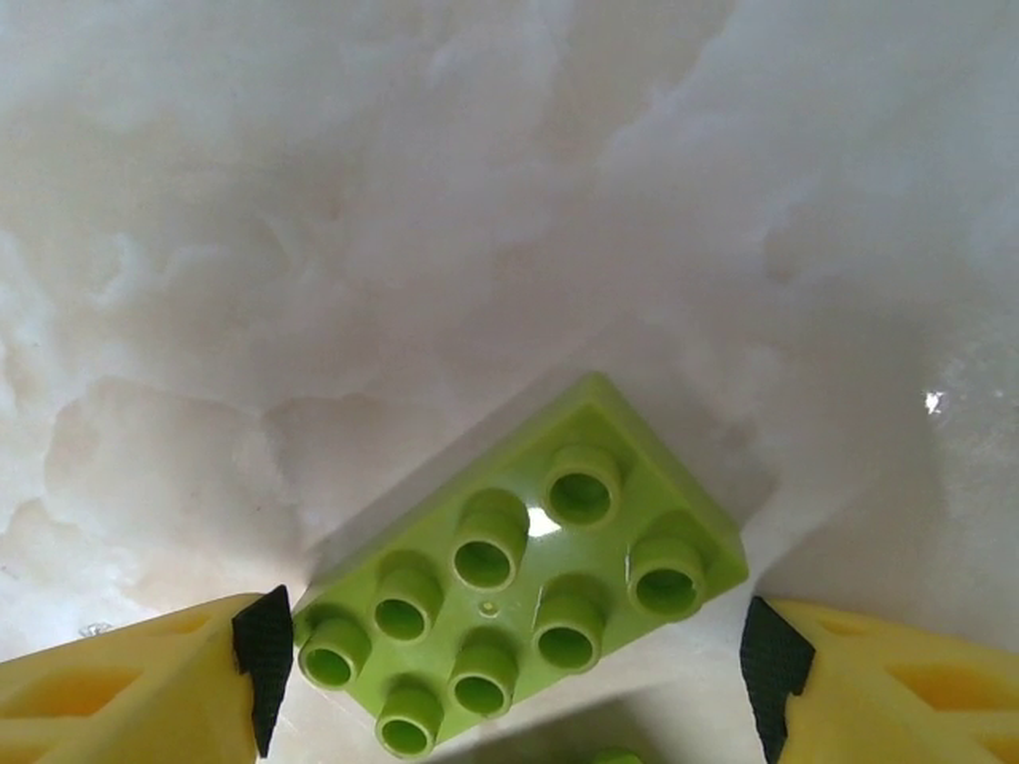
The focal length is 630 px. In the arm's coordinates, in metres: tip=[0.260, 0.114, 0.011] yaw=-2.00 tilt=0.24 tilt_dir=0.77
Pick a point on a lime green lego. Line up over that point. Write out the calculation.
Lime green lego: pixel (575, 541)
Where the gripper would land: (514, 625)
Offset right in the image ≈ 0.009 m
Offset up in the image ≈ 0.018 m
Image right, in the arm's axes = (cos(yaw), sin(yaw)) = (cos(-2.00), sin(-2.00)) = (-0.416, -0.909)
Image up, in the arm's axes = (-sin(yaw), cos(yaw)) = (0.909, -0.416)
Move = offset right × image right + offset up × image up = 0.009 × (-0.416, -0.909) + 0.018 × (0.909, -0.416) = (0.013, -0.016) m
New position = tip + move = (0.260, 0.114) + (0.013, -0.016) = (0.273, 0.098) m
Length of the move = √(0.013² + (-0.016)²) = 0.021 m
Lined up to begin with (within 0.02 m)? 0.021 ≥ 0.02, so no
